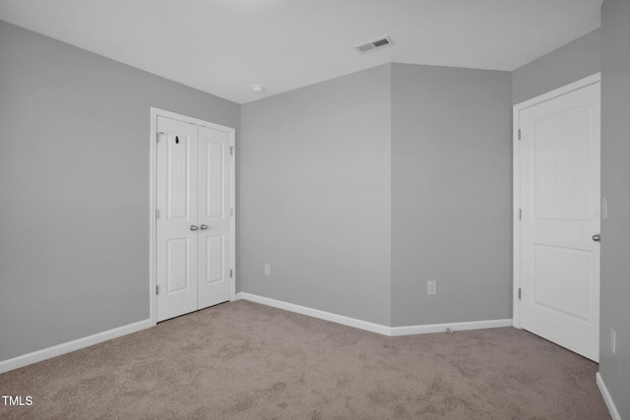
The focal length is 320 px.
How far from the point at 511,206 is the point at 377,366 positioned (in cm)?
201

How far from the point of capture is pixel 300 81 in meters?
3.45

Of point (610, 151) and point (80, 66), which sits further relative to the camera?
point (80, 66)

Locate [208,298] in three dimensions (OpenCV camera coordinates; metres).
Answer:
(-1.25, 1.04, 3.80)

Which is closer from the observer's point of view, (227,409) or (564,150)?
(227,409)

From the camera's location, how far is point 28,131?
2441 mm

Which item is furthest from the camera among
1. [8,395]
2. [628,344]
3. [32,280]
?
[32,280]

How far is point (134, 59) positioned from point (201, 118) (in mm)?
894

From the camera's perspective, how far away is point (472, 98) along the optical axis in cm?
312

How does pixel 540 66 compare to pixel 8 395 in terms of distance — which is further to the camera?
pixel 540 66

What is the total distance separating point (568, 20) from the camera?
2307mm

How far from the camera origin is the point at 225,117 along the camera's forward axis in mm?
3998

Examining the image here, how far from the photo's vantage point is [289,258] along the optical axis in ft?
12.3

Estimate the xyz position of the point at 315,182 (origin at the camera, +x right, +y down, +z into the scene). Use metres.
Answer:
(0.01, -0.30, 3.54)

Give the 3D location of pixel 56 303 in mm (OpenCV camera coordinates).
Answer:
(-2057, 744, 2584)

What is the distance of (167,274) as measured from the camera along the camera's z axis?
3400mm

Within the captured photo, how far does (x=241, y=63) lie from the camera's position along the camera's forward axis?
3.02 meters

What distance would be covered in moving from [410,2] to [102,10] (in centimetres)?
208

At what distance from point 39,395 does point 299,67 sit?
10.4ft

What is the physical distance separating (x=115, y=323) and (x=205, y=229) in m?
1.26

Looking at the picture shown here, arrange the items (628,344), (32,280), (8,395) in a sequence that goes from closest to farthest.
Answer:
(628,344), (8,395), (32,280)

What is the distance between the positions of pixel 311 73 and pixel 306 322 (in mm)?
2531

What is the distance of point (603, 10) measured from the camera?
208 cm
